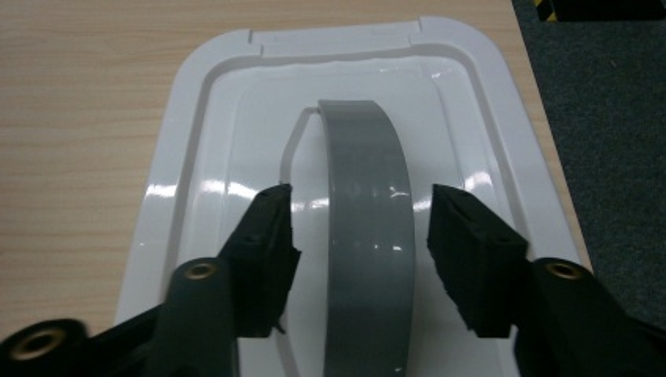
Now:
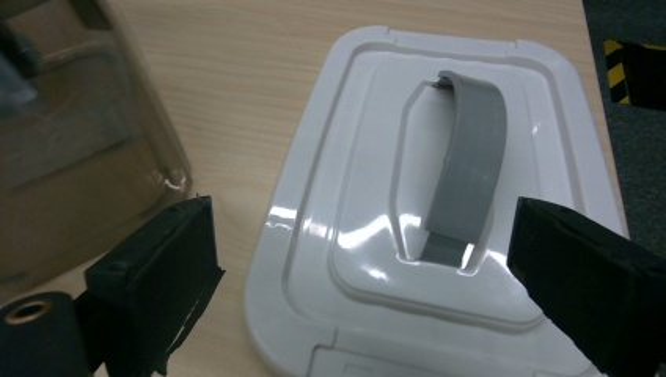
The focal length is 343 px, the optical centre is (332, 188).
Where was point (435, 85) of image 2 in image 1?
[321, 113]
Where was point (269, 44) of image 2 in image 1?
[96, 84]
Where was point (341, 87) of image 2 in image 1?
[195, 140]
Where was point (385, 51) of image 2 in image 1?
[252, 66]
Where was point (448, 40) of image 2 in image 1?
[333, 33]
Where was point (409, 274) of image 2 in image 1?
out of view
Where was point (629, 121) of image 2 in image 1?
[558, 39]
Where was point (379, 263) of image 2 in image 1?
out of view
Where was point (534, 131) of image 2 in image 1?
[460, 154]
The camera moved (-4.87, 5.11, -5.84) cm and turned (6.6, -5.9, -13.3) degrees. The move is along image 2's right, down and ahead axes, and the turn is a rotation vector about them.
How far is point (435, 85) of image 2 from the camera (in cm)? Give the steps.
In image 1: (321, 113)
Lens distortion: small
Without the rotation = (321, 113) rotated by (-6.6, 5.9, 13.3) degrees = (369, 157)
Disparity in y = 157 - 85 = 72 px
Pixels from centre = 157 - 188 = -31 px
Depth = (focal length * move down - pixels from centre * move ahead) / disparity = (343 * 5.11 - (-31) * (-5.84)) / 72 = (1752.73 - 181.04) / 72 = 1571.69 / 72 = 21.8 cm
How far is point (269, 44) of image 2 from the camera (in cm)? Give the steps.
In image 1: (96, 84)
Lens distortion: small
Without the rotation = (96, 84) rotated by (-6.6, 5.9, 13.3) degrees = (174, 88)
Disparity in x = 174 - 269 = -95 px
Pixels from centre = 174 - 332 = -158 px
Depth = (focal length * move right - pixels from centre * move ahead) / disparity = (343 * (-4.87) - (-158) * (-5.84)) / (-95) = (-1670.41 - 922.72) / (-95) = -2593.13 / (-95) = 27.3 cm
